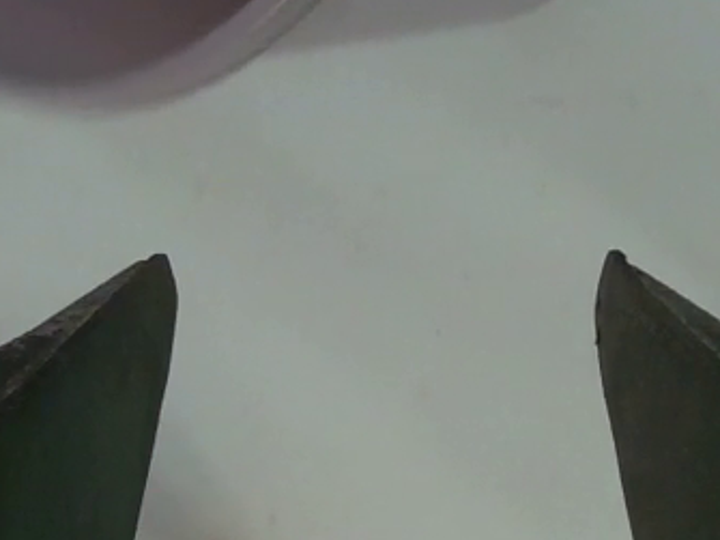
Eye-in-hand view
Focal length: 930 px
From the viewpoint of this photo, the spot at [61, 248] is 64.5 cm away.
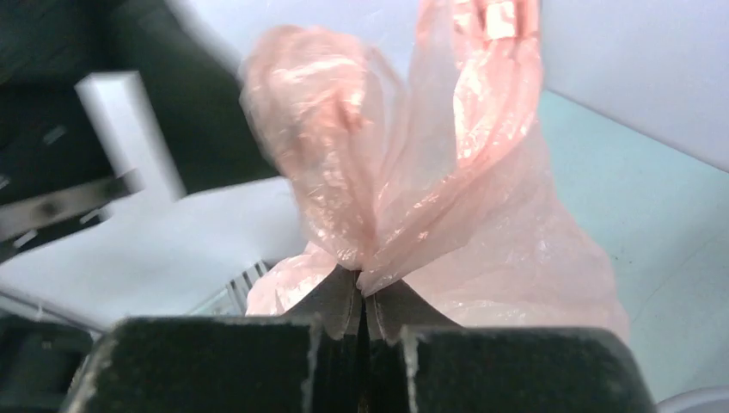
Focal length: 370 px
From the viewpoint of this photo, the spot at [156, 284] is 67.7 cm away.
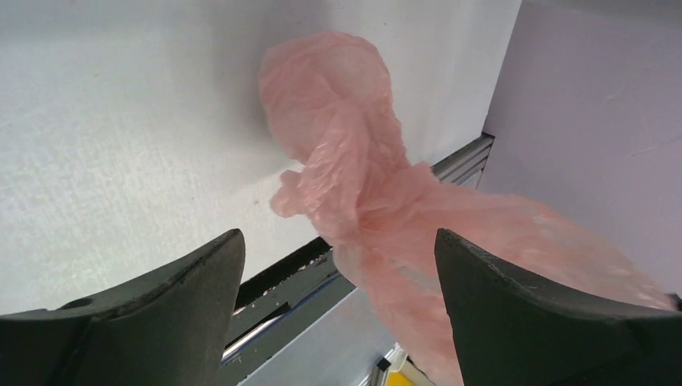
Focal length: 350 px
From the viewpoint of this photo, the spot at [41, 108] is 16.8 cm away.
